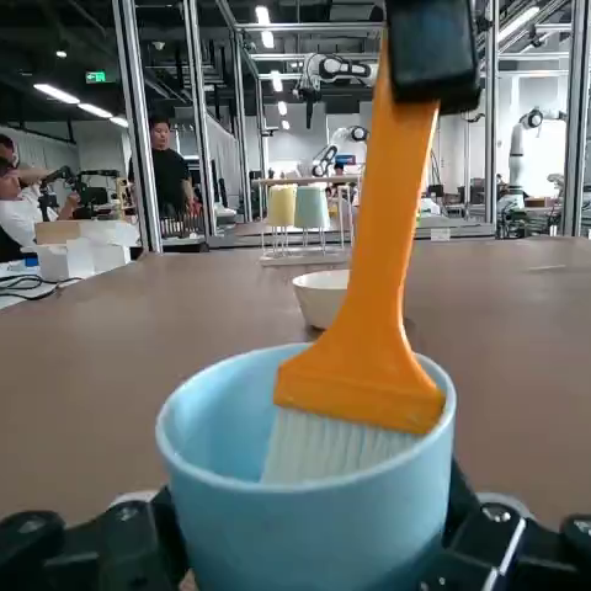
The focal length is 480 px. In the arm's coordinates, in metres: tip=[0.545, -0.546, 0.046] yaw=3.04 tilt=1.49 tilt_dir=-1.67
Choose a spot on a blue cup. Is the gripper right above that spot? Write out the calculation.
Blue cup: pixel (317, 530)
Where the gripper would land: (338, 590)
Gap right in the picture ≈ 0.004 m
Gap up in the picture ≈ -0.066 m, ignoring height (the point only appears above the landing spot because of the viewpoint)
Picture right, in the arm's axes = (cos(yaw), sin(yaw)) = (cos(3.04), sin(3.04)) = (-0.995, 0.101)
Picture up, in the arm's axes = (-sin(yaw), cos(yaw)) = (-0.101, -0.995)
Move = gap right × picture right + gap up × picture up = 0.004 × (-0.995, 0.101) + (-0.066) × (-0.101, -0.995) = (0.003, 0.066) m
Goal = tip + move = (0.545, -0.546) + (0.003, 0.066) = (0.548, -0.480) m
Distance to move = √(0.003² + 0.066²) = 0.066 m
Lined up (within 0.02 m)? 0.066 ≥ 0.02, so no
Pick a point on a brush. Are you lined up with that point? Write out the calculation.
Brush: pixel (383, 245)
Where the gripper would land: (338, 590)
Gap right in the picture ≈ 0.020 m
Gap up in the picture ≈ -0.027 m, ignoring height (the point only appears above the landing spot because of the viewpoint)
Picture right, in the arm's axes = (cos(yaw), sin(yaw)) = (cos(3.04), sin(3.04)) = (-0.995, 0.101)
Picture up, in the arm's axes = (-sin(yaw), cos(yaw)) = (-0.101, -0.995)
Move = gap right × picture right + gap up × picture up = 0.020 × (-0.995, 0.101) + (-0.027) × (-0.101, -0.995) = (-0.017, 0.029) m
Goal = tip + move = (0.545, -0.546) + (-0.017, 0.029) = (0.528, -0.517) m
Distance to move = √((-0.017)² + 0.029²) = 0.034 m
Lined up (within 0.02 m)? 0.034 ≥ 0.02, so no
